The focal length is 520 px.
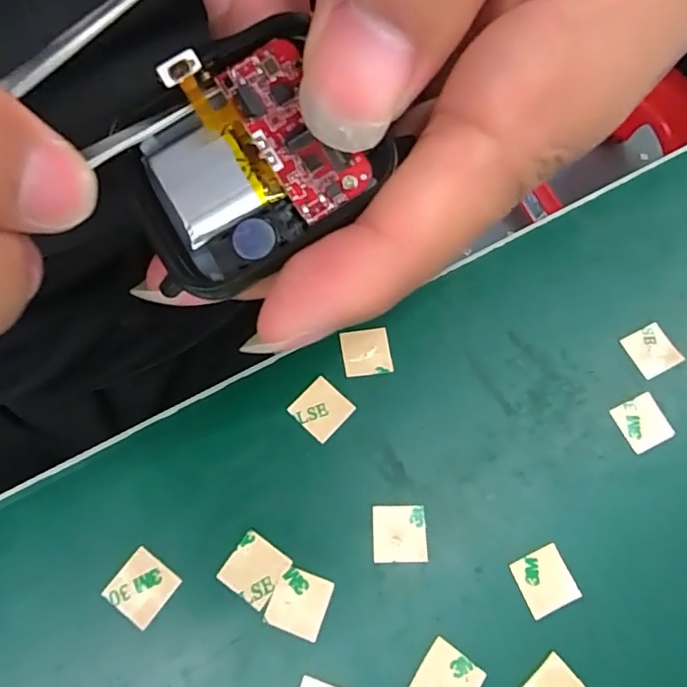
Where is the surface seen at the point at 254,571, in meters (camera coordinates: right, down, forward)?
(-0.025, 0.063, 0.144)

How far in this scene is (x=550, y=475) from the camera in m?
0.16

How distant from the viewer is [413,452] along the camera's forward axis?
15.8 centimetres

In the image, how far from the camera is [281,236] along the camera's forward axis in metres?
0.09

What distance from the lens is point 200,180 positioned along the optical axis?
9.0 cm

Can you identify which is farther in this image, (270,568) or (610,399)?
(610,399)

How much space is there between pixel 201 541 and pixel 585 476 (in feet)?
0.38

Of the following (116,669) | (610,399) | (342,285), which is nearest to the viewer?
(342,285)

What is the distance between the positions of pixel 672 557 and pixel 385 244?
13.9 cm

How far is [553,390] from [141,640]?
13.9cm

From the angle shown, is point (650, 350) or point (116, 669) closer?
point (116, 669)

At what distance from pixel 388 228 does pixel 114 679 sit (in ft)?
0.45

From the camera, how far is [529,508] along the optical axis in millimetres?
154

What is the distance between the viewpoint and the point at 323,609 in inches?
5.56

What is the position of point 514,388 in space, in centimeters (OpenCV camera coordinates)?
(5.5, 1.4, 16.6)

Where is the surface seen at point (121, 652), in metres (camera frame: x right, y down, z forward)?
(-0.058, 0.081, 0.136)

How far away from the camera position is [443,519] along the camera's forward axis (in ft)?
0.50

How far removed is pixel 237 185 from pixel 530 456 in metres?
0.12

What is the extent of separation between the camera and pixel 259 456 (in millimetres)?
155

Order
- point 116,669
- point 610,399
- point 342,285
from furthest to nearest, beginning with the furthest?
1. point 610,399
2. point 116,669
3. point 342,285

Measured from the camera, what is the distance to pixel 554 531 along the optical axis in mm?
151

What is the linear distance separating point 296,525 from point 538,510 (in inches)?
2.80

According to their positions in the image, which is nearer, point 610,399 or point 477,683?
point 477,683
